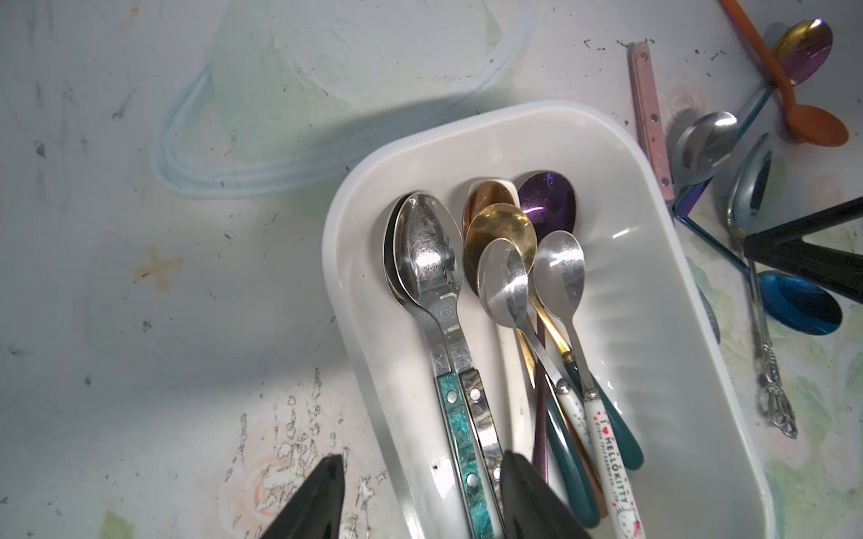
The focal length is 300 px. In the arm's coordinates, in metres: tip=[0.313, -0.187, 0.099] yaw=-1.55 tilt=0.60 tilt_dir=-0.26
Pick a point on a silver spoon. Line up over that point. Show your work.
Silver spoon: pixel (771, 382)
Where the gripper would land: (395, 394)
Error right in the image ~ 0.285 m
Error up in the image ~ -0.003 m
Image right, in the arm's axes = (cos(yaw), sin(yaw)) = (cos(-1.55), sin(-1.55)) = (0.021, -1.000)
Image up, in the arm's axes = (-sin(yaw), cos(yaw)) = (1.000, 0.021)
Move = error right * image right + error up * image up = 0.285 * (0.021, -1.000) + (-0.003) * (1.000, 0.021) = (0.003, -0.285) m
Goal = tip + move = (0.313, -0.187) + (0.003, -0.285) = (0.316, -0.472) m
Length of the move = sqrt(0.003**2 + (-0.285)**2) = 0.285 m
Lined up to begin with (within 0.02 m)? 0.285 >= 0.02, so no
